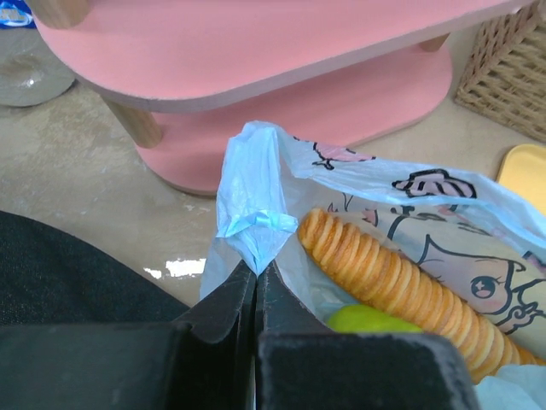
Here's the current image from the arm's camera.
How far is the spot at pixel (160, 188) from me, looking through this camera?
roughly 373 millimeters

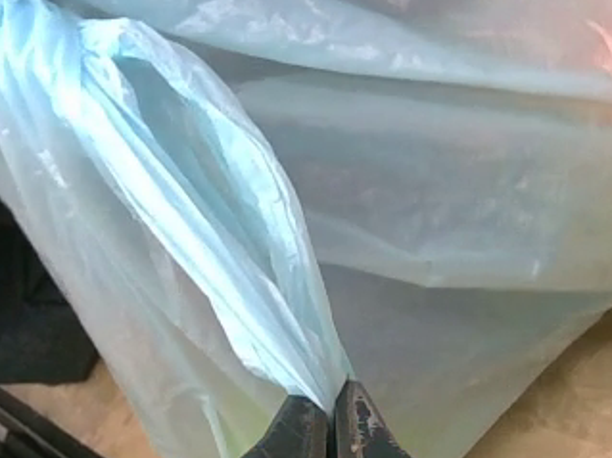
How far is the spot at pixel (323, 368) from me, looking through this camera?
roughly 130 millimeters

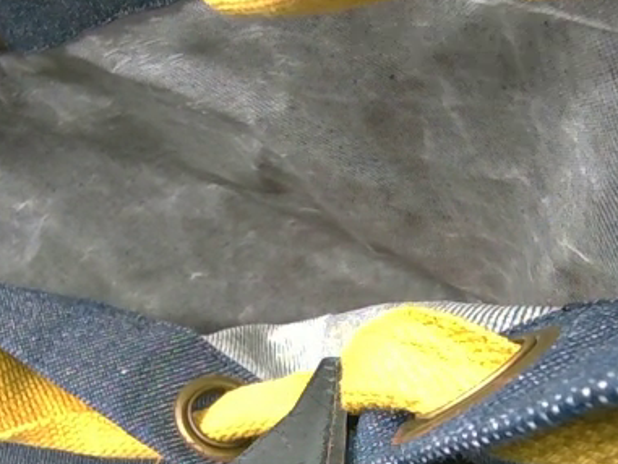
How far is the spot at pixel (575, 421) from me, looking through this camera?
roughly 75 millimeters

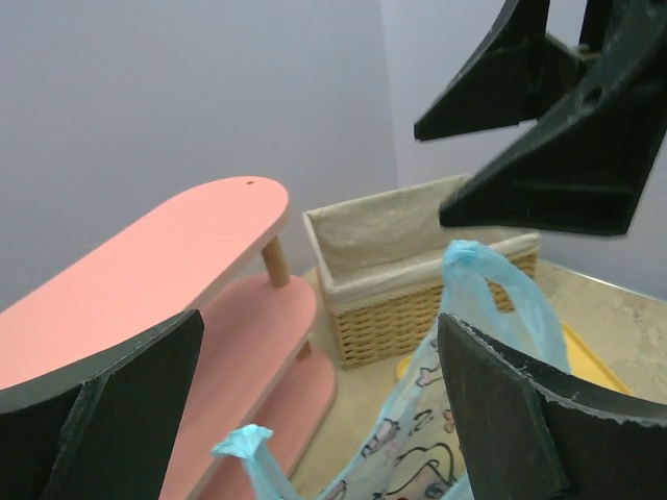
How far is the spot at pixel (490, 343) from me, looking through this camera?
roughly 111 millimeters

